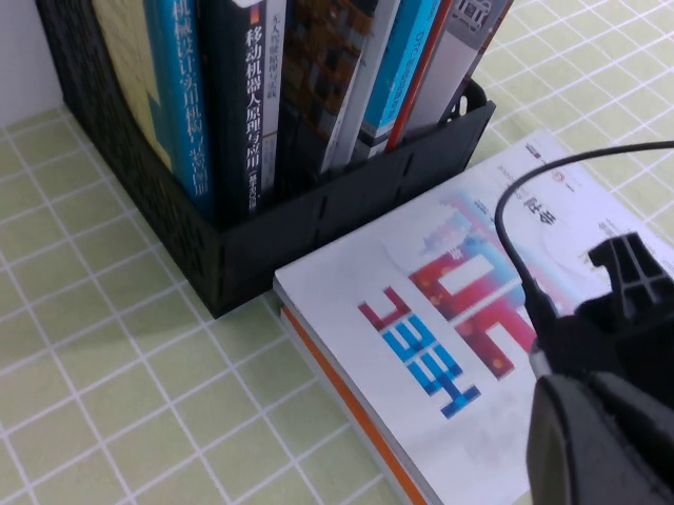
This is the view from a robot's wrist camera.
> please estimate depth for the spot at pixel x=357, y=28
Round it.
~0.36 metres.
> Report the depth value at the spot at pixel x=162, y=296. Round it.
~0.49 metres.
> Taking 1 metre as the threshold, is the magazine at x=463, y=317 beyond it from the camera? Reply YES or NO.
NO.
